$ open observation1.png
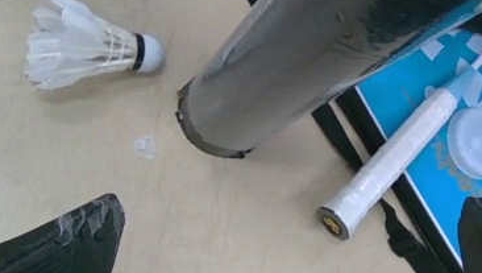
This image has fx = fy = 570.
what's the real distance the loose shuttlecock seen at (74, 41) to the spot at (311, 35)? 178 millimeters
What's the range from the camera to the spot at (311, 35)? 235 millimeters
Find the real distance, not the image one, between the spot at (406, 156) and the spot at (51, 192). 256 millimeters
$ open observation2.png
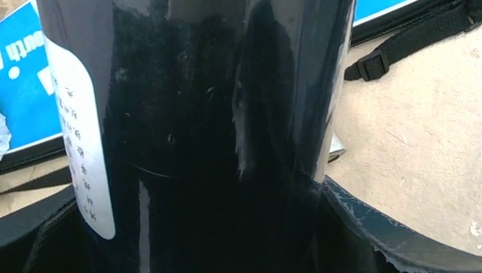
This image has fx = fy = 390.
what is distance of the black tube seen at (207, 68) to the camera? 63 millimeters
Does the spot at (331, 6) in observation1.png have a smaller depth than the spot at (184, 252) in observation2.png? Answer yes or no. no
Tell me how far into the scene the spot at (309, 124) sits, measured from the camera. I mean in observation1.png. 455 millimeters
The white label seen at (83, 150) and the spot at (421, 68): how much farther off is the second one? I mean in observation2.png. 197 millimeters
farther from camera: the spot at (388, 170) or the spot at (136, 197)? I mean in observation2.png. the spot at (388, 170)
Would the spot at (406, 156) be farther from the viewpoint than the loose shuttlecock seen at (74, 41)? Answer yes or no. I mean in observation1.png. yes
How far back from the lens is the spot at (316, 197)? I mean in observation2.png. 98 millimeters
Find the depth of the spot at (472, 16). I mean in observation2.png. 261 millimeters
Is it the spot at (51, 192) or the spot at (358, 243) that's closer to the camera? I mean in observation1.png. the spot at (51, 192)
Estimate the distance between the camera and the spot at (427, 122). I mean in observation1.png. 450 millimeters
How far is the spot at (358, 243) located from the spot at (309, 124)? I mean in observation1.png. 102 millimeters
